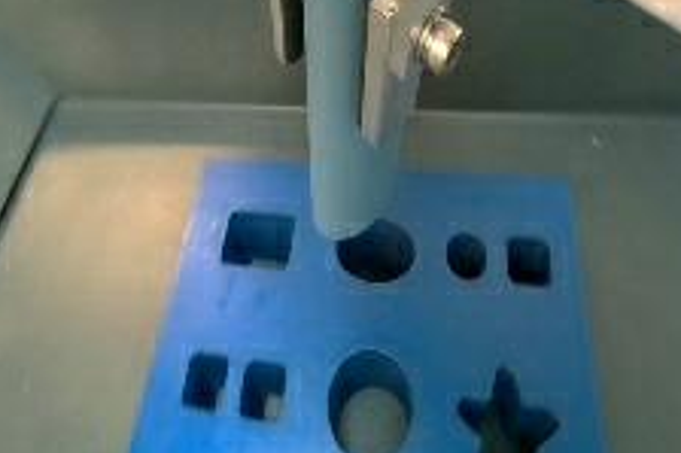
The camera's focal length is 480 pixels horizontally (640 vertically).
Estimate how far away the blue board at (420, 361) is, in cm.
25.3
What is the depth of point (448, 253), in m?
0.280
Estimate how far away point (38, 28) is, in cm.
39.9
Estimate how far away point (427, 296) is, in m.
0.261
